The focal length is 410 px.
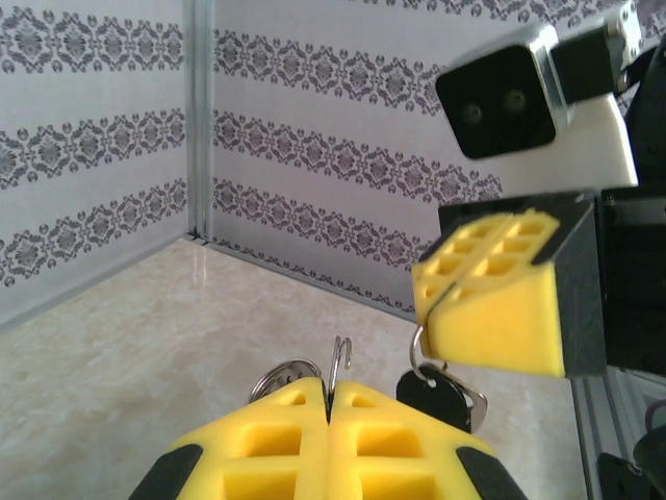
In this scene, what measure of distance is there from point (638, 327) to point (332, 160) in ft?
1.973

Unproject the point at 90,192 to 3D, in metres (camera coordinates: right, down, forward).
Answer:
(-0.362, -0.094, 0.623)

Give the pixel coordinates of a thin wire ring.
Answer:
(335, 364)

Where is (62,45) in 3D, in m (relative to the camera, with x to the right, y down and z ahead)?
(-0.340, -0.268, 0.522)

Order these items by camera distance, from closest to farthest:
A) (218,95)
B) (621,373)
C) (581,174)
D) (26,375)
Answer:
1. (581,174)
2. (26,375)
3. (621,373)
4. (218,95)

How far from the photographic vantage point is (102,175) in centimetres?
63.7

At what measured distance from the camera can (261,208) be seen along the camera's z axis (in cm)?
81.0

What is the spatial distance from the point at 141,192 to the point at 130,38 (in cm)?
24.4

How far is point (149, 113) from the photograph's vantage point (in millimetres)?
680

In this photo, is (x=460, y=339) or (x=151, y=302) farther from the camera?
(x=151, y=302)

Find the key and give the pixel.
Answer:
[431, 395]

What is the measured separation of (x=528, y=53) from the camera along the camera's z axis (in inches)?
5.53

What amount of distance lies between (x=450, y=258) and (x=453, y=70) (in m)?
0.075

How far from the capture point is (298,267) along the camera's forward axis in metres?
0.830

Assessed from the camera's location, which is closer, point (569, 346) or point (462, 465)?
point (462, 465)

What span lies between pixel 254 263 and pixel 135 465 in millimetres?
441

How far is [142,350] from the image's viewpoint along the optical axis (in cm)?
52.9

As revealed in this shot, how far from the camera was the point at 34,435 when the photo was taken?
16.04 inches

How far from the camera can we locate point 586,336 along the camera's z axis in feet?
0.421
